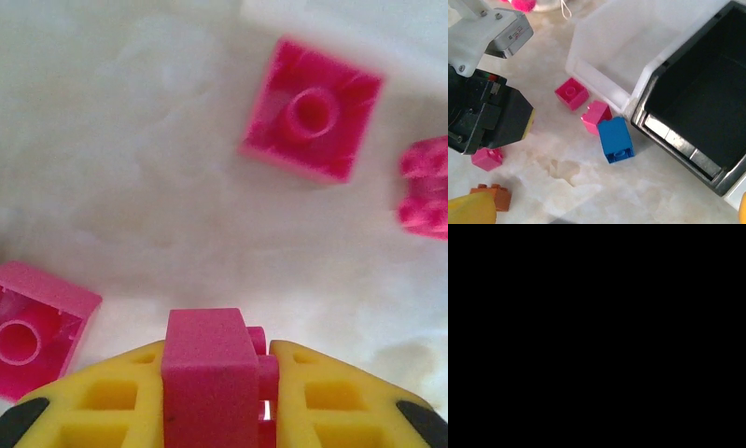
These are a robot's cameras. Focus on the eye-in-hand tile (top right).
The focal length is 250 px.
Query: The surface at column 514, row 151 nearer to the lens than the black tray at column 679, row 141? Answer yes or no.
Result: No
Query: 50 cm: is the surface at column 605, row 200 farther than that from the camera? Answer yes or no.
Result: No
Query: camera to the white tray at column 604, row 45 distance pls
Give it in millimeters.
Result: 356 mm
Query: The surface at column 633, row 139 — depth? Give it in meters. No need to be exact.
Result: 0.30 m
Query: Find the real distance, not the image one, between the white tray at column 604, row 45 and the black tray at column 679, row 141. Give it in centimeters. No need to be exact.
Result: 18 cm
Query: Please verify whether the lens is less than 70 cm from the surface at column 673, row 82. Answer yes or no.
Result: Yes
